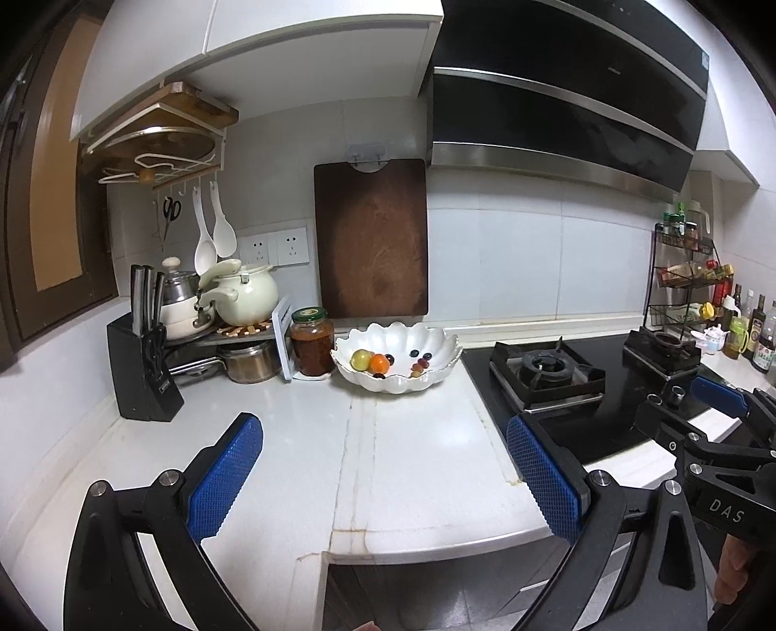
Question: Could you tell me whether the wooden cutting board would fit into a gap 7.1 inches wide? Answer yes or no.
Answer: No.

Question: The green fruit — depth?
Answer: 26.2 inches.

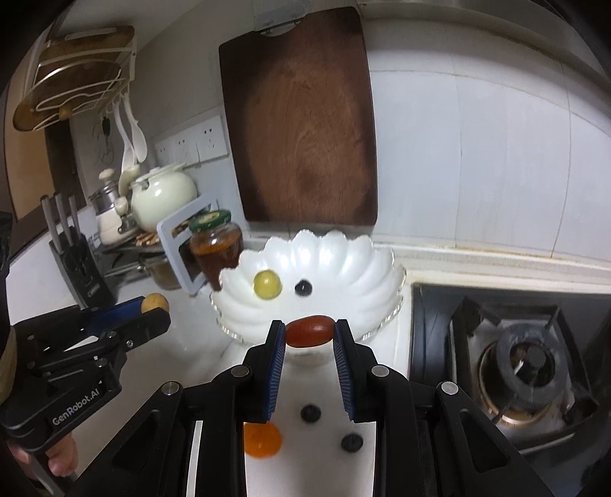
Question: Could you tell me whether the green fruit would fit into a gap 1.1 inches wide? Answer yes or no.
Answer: No.

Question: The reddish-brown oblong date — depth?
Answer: 4.7 inches.

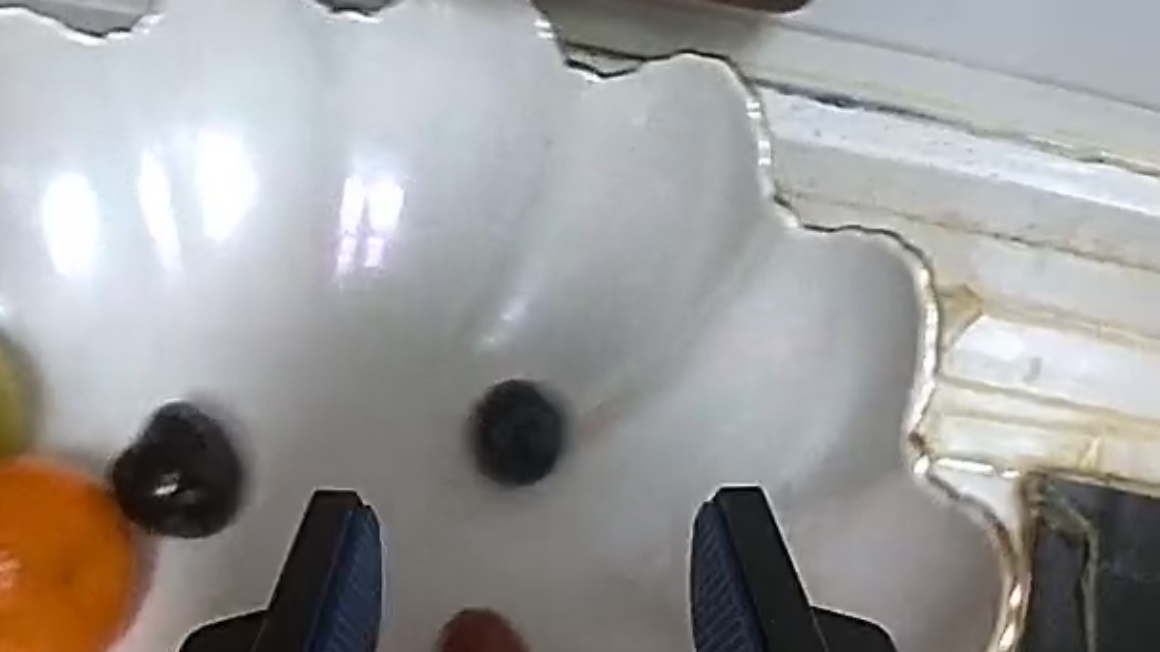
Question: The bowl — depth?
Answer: 11.3 inches.

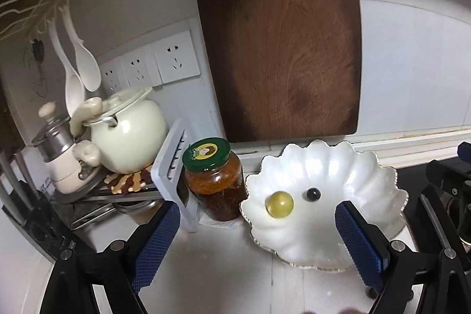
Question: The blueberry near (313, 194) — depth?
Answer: 14.7 inches.

